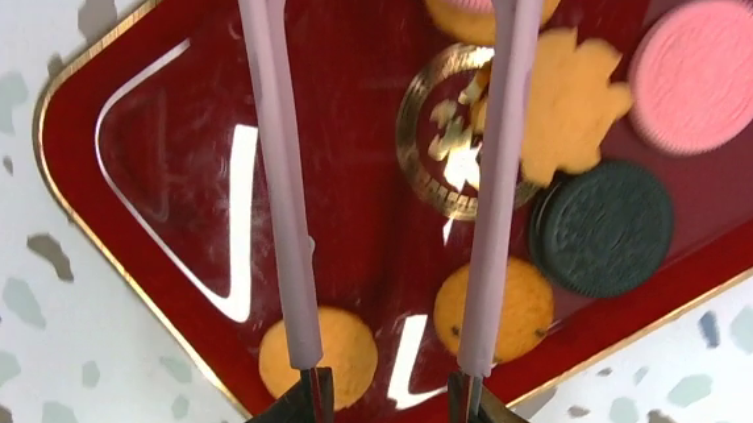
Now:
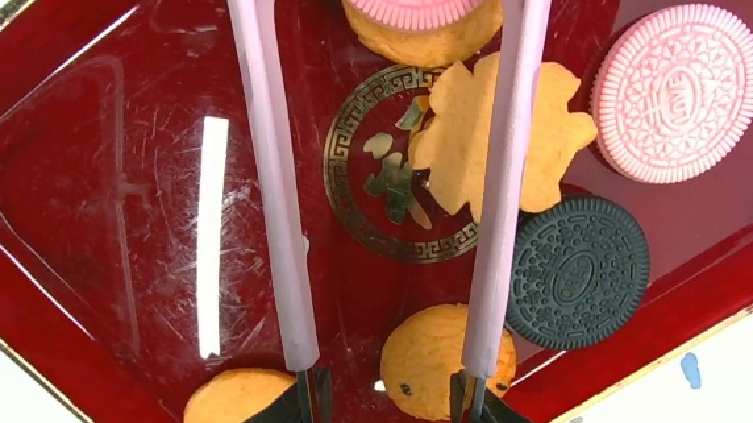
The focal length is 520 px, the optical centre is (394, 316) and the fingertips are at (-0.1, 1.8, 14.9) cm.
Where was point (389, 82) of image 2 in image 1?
[455, 58]
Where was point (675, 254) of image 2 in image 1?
[697, 218]
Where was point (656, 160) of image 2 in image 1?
[682, 130]
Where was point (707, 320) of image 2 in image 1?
[724, 275]
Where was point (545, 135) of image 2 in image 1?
[586, 106]
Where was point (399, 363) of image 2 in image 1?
[450, 308]
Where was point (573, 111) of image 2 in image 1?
[614, 83]
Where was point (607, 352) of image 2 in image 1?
[634, 302]
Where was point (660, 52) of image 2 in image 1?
[688, 36]
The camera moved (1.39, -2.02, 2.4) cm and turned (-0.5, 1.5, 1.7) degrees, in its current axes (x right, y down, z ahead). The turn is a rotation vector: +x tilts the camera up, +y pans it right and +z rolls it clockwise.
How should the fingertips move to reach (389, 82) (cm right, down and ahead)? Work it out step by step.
Match in image 1: (455, 58)
Lens distortion: small
Without the rotation = (455, 58) rotated by (0.5, -1.5, -1.7) degrees = (434, 51)
Parallax in x = 434 − 389 = 45 px
Pixels from centre = 434 − 394 = 40 px
Depth = (focal length × move right − pixels from centre × move ahead) / parallax = (520 × 1.39 − 40 × 2.4) / 45 = (722.8 − 96) / 45 = 626.8 / 45 = 13.9 cm
Right of the camera = (x − centre x) × depth / focal length = (389 − 394) × 13.9 / 520 = -0.1 cm
Down from the camera = (y − centre y) × depth / focal length = (82 − 316) × 13.9 / 520 = -6.3 cm
From the fingertips = (right, down, depth) − fingertips = (-0.1, -6.3, 13.9) − (-0.1, 1.8, 14.9) = (0.0, -8.1, -1.0) cm
Between the fingers? no
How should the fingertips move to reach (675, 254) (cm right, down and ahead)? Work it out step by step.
Match in image 1: (697, 218)
Lens distortion: small
Without the rotation = (697, 218) rotated by (0.5, -1.5, -1.7) degrees = (676, 206)
Parallax in y = 206 − 254 = -48 px
Pixels from centre = 206 − 316 = -110 px
Depth = (focal length × move down − pixels from centre × move ahead) / parallax = (520 × (-2.02) − (-110) × 2.4) / (-48) = (-1050.4 − (-264)) / (-48) = -786.4 / (-48) = 16.4 cm
Right of the camera = (x − centre x) × depth / focal length = (675 − 394) × 16.4 / 520 = 8.9 cm
Down from the camera = (y − centre y) × depth / focal length = (254 − 316) × 16.4 / 520 = -2.0 cm
From the fingertips = (right, down, depth) − fingertips = (8.9, -2.0, 16.4) − (-0.1, 1.8, 14.9) = (9.0, -3.8, 1.5) cm
Between the fingers? no
